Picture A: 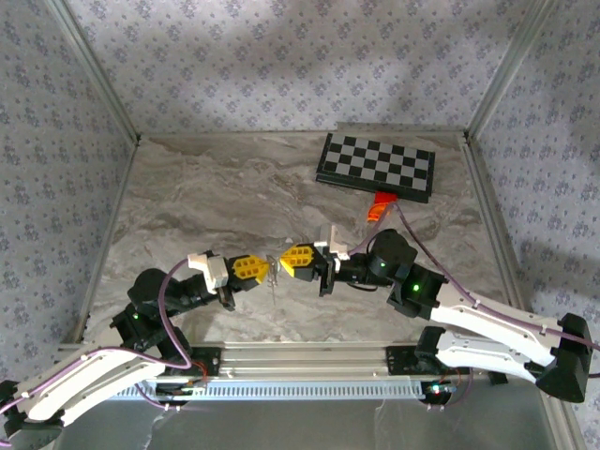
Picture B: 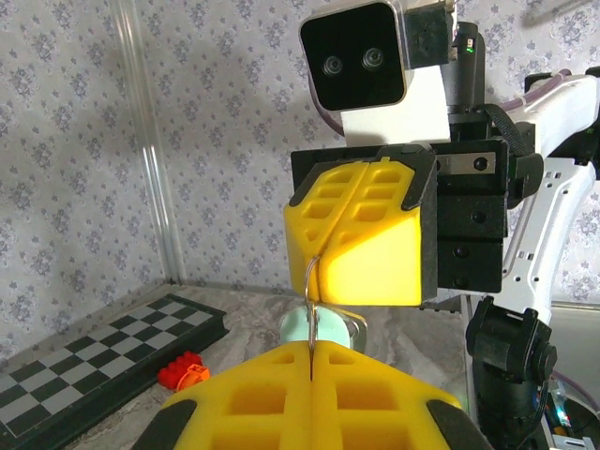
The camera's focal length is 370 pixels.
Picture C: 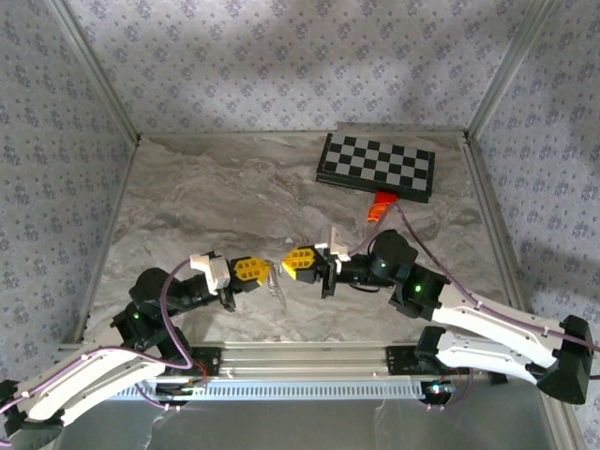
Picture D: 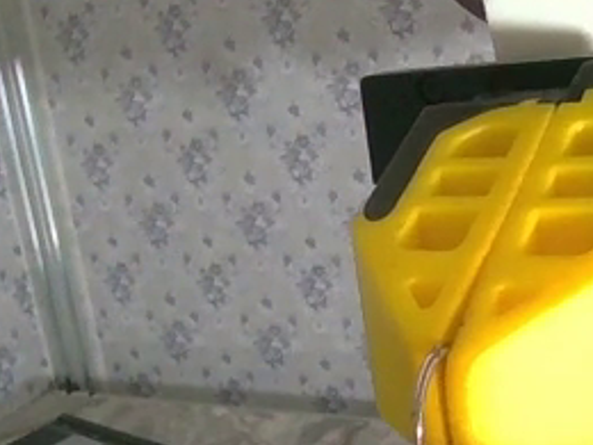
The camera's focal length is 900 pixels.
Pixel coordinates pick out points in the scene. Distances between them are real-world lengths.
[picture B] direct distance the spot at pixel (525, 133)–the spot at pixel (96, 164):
32.0 inches
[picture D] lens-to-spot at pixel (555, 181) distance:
5.1 inches
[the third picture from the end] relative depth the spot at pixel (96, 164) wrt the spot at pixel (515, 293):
15.3 inches
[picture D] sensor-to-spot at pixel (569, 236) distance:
4.7 inches
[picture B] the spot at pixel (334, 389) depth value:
2.7 inches
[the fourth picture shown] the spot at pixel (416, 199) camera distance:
5.4 inches
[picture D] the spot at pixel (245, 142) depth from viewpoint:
34.9 inches
